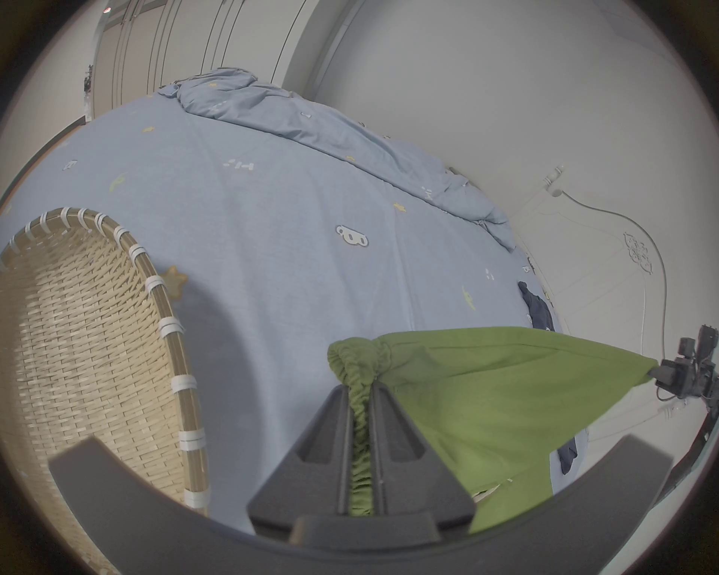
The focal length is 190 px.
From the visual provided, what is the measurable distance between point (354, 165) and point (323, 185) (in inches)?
6.67

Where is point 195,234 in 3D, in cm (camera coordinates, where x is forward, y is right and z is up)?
(16.6, -17.8, 5.7)

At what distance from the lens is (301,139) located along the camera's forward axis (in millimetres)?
377

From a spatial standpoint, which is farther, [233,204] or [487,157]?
[487,157]

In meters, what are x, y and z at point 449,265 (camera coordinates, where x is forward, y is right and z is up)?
(0.371, 0.181, 0.044)

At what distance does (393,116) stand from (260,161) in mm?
1283

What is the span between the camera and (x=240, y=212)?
8.17 inches

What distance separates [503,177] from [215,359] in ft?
6.321

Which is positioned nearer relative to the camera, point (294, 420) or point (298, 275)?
point (294, 420)

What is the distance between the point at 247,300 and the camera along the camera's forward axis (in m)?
0.162

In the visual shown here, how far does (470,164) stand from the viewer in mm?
1285

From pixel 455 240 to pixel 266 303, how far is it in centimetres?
46.2

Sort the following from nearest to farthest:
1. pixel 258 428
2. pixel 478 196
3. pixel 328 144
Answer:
pixel 258 428 → pixel 328 144 → pixel 478 196

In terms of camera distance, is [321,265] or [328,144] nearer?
[321,265]

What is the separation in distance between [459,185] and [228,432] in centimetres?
83.0

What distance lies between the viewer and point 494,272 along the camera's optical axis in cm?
49.1

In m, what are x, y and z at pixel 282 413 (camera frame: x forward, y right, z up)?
(0.129, -0.061, -0.099)

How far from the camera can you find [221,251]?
0.565 feet

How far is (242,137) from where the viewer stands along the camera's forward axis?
30.1 centimetres

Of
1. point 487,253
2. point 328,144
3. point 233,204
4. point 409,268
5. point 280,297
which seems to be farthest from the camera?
point 487,253

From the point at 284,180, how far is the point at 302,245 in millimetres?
147

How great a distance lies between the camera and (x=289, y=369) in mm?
150

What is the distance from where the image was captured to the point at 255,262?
0.608ft
